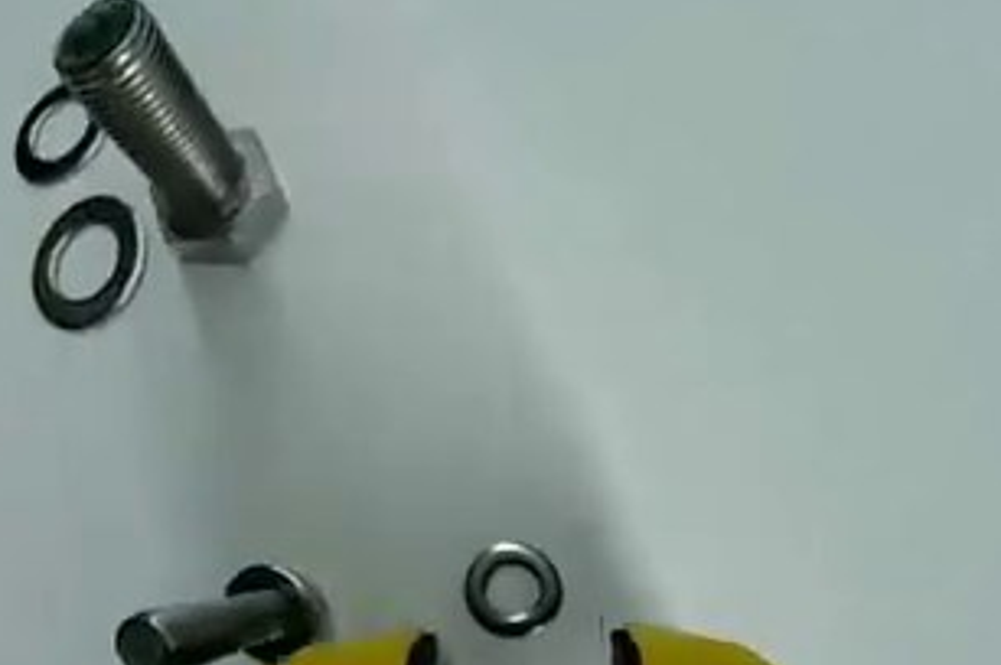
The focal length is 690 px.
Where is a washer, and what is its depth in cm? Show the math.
Location: (513, 591)
Edge pixels: (464, 590), (562, 590)
Size in the image = 562 − 464 = 98 px
Real size ≈ 2.0 cm
Depth = focal length × real size / size in the image = 690 × 2.0 / 98 = 14.1 cm
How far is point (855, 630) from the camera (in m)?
0.13
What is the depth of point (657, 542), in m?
0.13
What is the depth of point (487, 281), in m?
0.15
